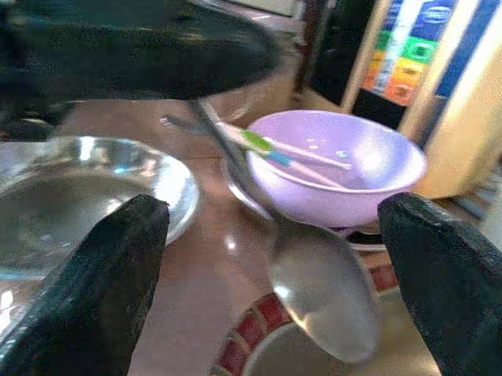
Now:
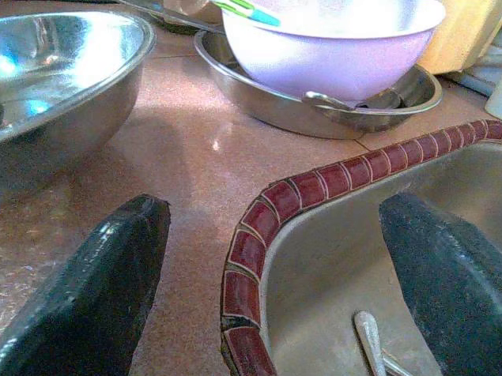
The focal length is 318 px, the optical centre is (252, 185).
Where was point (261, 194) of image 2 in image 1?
[253, 305]
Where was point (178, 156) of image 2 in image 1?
[194, 260]
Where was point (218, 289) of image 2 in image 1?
out of view
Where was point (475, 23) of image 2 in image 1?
[465, 163]
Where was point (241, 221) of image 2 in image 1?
[232, 329]
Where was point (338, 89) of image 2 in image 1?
[331, 220]
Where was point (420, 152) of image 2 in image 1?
hidden
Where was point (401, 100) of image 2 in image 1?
hidden
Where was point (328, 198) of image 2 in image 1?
hidden
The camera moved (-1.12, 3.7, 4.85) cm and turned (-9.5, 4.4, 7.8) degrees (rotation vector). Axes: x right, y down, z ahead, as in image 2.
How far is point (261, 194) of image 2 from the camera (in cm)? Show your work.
Match in image 1: (253, 305)
Lens distortion: small
Without the rotation = (253, 305) rotated by (9.5, -4.4, -7.8) degrees = (241, 248)
Parallax in y = 248 - 194 = 54 px
Pixels from centre = 248 - 185 = 63 px
Depth = (focal length × move down - pixels from centre × move ahead) / parallax = (318 × 3.7 - 63 × 4.85) / 54 = (1176.6 - 305.55) / 54 = 871.05 / 54 = 16.1 cm
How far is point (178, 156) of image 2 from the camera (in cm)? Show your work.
Match in image 1: (194, 260)
Lens distortion: small
Without the rotation = (194, 260) rotated by (9.5, -4.4, -7.8) degrees = (177, 216)
Parallax in y = 216 - 156 = 60 px
Pixels from centre = 216 - 185 = 31 px
Depth = (focal length × move down - pixels from centre × move ahead) / parallax = (318 × 3.7 - 31 × 4.85) / 60 = (1176.6 - 150.35) / 60 = 1026.25 / 60 = 17.1 cm
